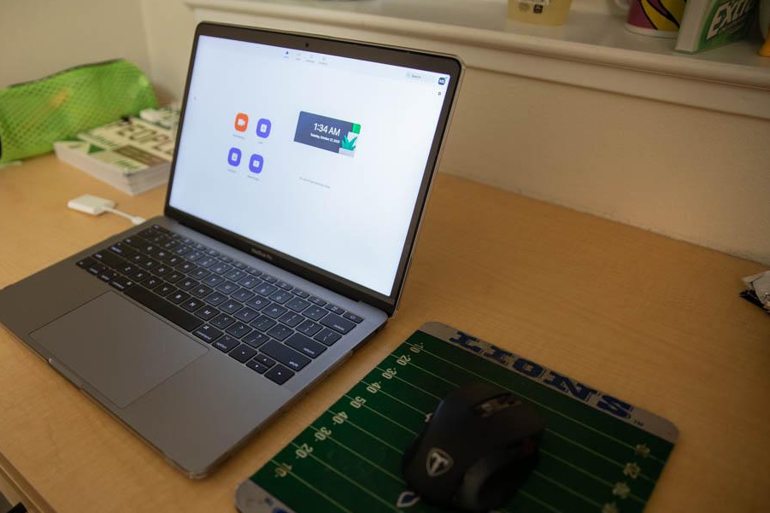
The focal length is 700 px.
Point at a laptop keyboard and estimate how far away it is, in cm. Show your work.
Location: (223, 300)
Opposite edges: (96, 252), (330, 345)
Span in the image = √((330 − 96)² + (345 − 252)²) = 252 px
True span ≈ 22.1 cm
Depth = focal length × true span / span in the image = 700 × 22.1 / 252 = 61.4 cm
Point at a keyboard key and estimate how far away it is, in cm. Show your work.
Location: (162, 307)
Opposite edges: (126, 288), (197, 325)
Span in the image = √((197 − 126)² + (325 − 288)²) = 80 px
True span ≈ 7.0 cm
Depth = focal length × true span / span in the image = 700 × 7.0 / 80 = 61.2 cm
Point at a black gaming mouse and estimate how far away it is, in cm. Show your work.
Location: (473, 449)
Opposite edges: (415, 492), (530, 406)
Span in the image = √((530 − 415)² + (492 − 406)²) = 144 px
True span ≈ 9.1 cm
Depth = focal length × true span / span in the image = 700 × 9.1 / 144 = 44.2 cm
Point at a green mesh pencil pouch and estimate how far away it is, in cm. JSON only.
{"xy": [60, 107], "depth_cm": 94.4}
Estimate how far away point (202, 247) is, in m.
0.69
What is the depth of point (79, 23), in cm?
99.9
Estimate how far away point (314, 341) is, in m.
0.56
